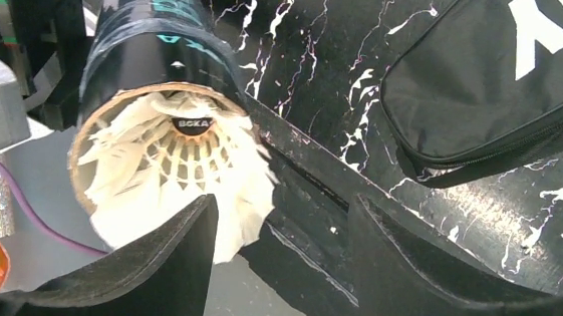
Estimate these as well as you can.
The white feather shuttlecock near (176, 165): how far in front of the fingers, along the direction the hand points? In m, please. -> 0.017 metres more.
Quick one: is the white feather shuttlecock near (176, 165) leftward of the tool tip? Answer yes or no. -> Yes.
